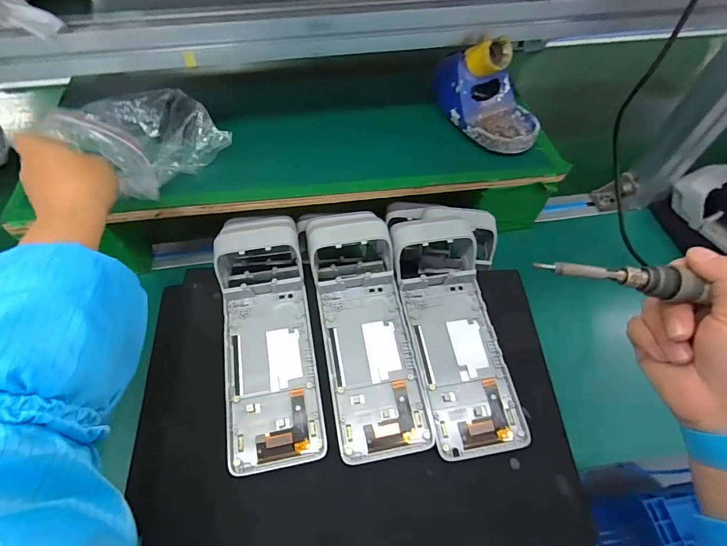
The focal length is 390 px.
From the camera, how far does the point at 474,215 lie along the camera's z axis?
0.422 meters

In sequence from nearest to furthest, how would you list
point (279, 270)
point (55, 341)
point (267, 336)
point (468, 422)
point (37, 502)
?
1. point (37, 502)
2. point (55, 341)
3. point (468, 422)
4. point (267, 336)
5. point (279, 270)

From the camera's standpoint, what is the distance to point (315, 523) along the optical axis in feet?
0.955

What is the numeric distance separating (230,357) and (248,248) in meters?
0.103

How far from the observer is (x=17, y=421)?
18.5cm

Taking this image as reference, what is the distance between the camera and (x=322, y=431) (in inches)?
12.99

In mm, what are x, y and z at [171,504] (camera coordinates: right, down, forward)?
(-150, 181, 306)

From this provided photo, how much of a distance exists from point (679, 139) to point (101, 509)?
0.651 m

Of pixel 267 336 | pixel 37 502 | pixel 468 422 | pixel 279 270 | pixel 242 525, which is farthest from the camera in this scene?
pixel 279 270

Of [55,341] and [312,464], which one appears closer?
[55,341]

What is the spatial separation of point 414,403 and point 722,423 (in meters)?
0.203

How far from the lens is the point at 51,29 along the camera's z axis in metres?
0.372

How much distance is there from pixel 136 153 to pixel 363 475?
36.2 cm

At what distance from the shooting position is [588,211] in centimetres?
55.8

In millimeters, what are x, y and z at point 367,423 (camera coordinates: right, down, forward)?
(4, 129, 335)

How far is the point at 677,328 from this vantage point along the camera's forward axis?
235 millimetres

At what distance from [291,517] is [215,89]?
0.578 metres

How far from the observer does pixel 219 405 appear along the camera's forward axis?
0.337 m

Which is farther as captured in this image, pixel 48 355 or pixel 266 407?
pixel 266 407

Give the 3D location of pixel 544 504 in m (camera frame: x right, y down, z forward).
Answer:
(0.146, 0.187, 0.314)

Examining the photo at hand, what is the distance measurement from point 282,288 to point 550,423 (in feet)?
0.916

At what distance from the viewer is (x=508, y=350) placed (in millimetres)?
370

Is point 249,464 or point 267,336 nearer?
point 249,464
